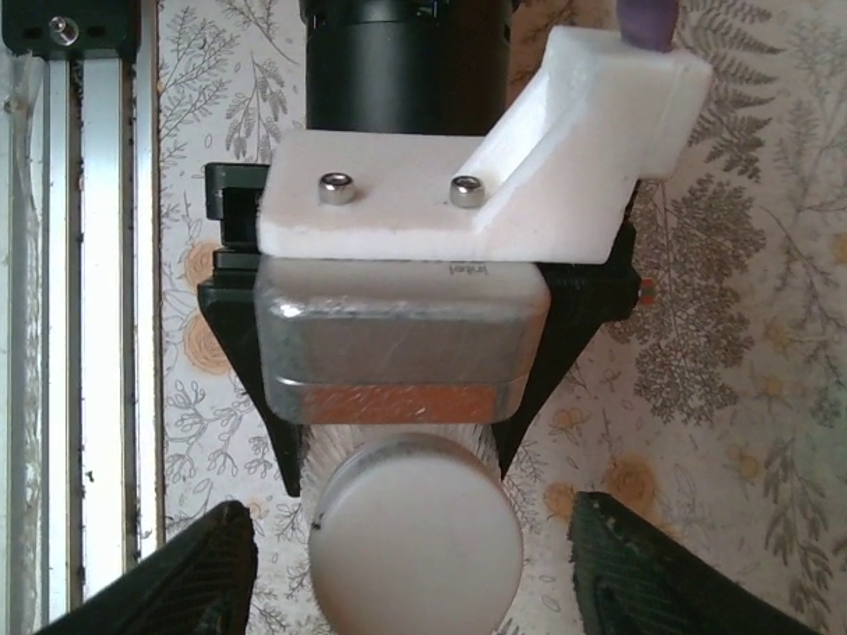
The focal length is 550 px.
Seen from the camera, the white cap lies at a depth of 9cm.
